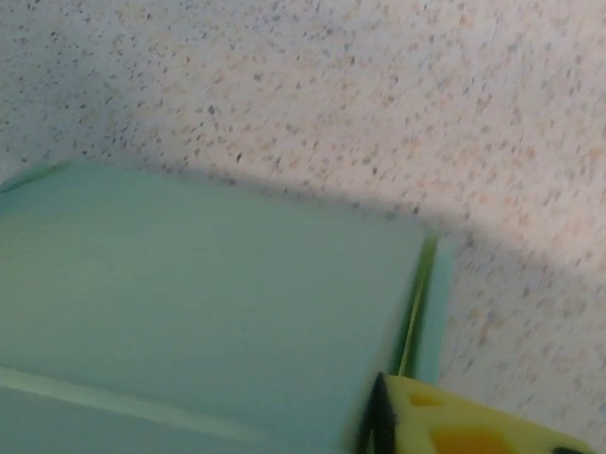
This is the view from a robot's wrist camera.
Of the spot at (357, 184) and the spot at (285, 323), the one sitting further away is the spot at (357, 184).
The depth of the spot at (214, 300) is 11.6 cm.
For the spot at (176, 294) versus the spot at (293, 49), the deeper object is the spot at (293, 49).
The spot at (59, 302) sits 11.0 cm from the camera.
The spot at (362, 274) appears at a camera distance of 13.7 cm.
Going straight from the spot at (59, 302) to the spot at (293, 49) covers 15.9 cm.
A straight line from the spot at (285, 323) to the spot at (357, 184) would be 9.5 cm long.
